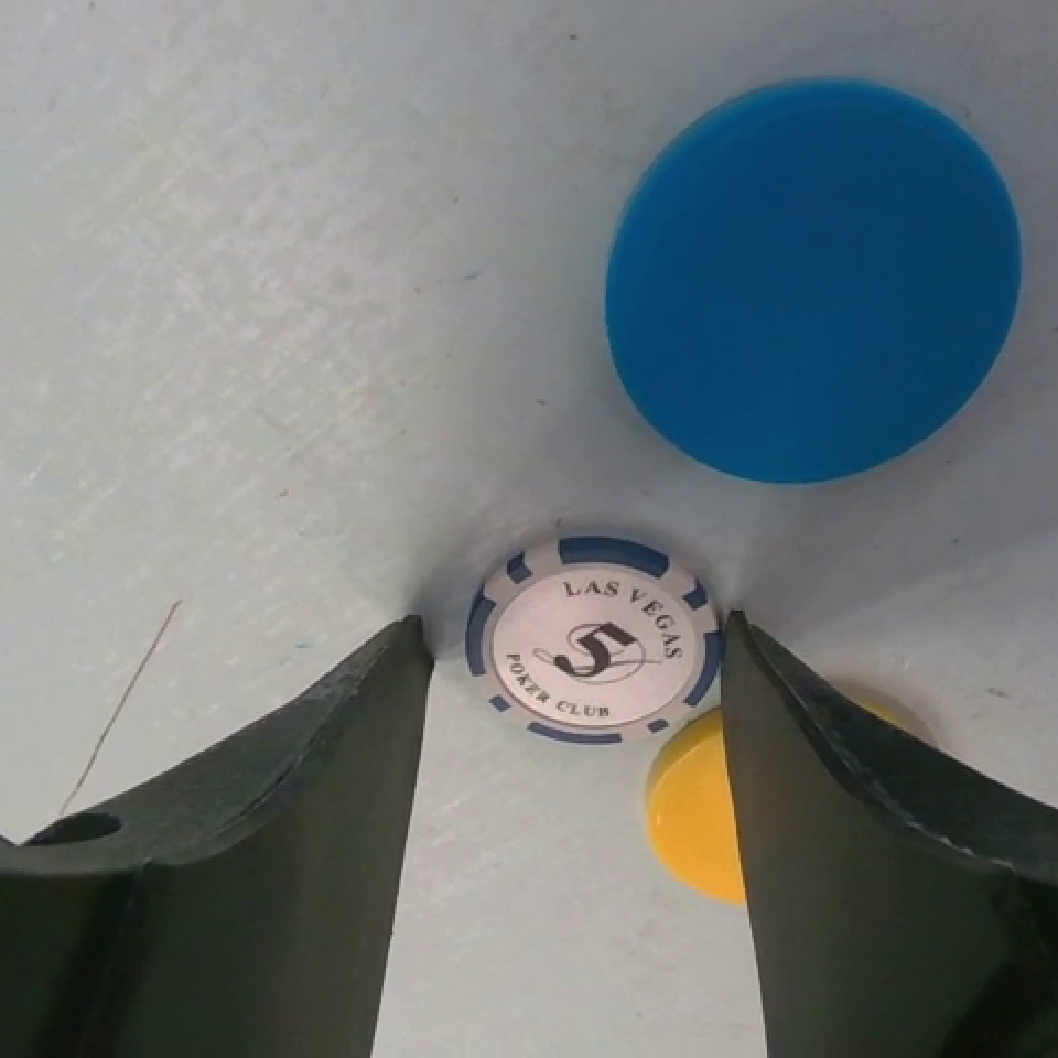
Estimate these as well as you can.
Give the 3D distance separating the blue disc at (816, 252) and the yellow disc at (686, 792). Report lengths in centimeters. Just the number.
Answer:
9
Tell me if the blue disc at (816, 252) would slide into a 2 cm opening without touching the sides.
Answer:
Nope
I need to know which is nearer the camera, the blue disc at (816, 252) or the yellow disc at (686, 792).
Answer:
blue disc
